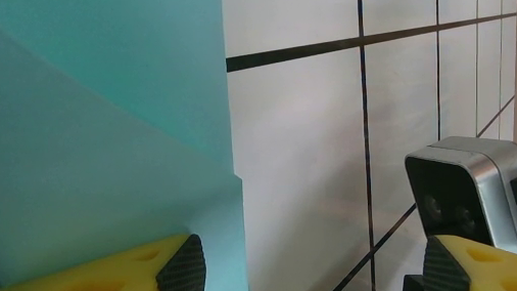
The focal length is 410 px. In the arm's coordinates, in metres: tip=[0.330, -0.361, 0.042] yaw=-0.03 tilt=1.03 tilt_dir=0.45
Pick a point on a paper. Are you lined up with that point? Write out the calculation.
Paper: pixel (85, 114)
Spot straight below the gripper: (228, 229)
Offset right in the picture ≈ -0.039 m
Offset up in the picture ≈ 0.034 m
Picture right, in the arm's axes = (cos(yaw), sin(yaw)) = (cos(-0.03), sin(-0.03)) = (1.000, -0.030)
Picture up, in the arm's axes = (-sin(yaw), cos(yaw)) = (0.030, 1.000)
Move = offset right * picture right + offset up * picture up = -0.039 * (1.000, -0.030) + 0.034 * (0.030, 1.000) = (-0.038, 0.035) m
Target = tip + move = (0.330, -0.361) + (-0.038, 0.035) = (0.292, -0.326) m
Length of the move = sqrt((-0.038)^2 + 0.035^2) = 0.052 m
Lined up (within 0.02 m)? 0.052 >= 0.02, so no
